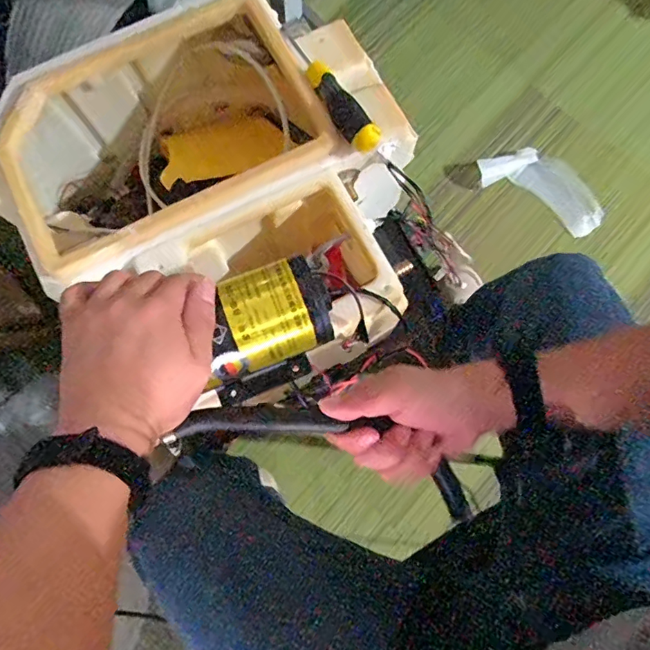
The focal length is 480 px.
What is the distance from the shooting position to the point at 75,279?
1.421ft

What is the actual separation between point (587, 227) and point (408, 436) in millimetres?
1000

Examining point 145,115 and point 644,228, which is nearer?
point 145,115

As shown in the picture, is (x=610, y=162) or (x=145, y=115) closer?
(x=145, y=115)

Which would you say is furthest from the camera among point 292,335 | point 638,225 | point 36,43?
point 638,225

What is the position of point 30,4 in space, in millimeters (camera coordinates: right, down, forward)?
(-559, -608, 915)

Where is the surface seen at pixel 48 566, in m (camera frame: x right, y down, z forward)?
(-0.129, 0.113, 0.225)

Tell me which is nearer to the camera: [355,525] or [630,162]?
[355,525]

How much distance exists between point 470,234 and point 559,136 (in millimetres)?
384

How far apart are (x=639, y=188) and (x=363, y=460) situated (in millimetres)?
1475

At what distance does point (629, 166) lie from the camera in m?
1.358

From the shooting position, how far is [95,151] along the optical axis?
632 millimetres

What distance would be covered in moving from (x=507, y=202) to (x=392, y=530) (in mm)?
844

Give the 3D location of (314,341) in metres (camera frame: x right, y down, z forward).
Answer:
(-0.008, 0.012, 0.362)

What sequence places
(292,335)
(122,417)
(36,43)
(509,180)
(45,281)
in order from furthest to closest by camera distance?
(509,180), (36,43), (45,281), (292,335), (122,417)

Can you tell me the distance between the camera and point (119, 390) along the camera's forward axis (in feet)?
0.967

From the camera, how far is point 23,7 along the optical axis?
91.5 centimetres

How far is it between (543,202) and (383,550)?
35.23 inches

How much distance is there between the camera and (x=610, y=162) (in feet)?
4.535

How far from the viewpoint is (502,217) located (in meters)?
1.294

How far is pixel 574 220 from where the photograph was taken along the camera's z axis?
1149 millimetres

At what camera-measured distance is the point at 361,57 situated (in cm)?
49.4

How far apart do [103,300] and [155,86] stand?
15.21 inches
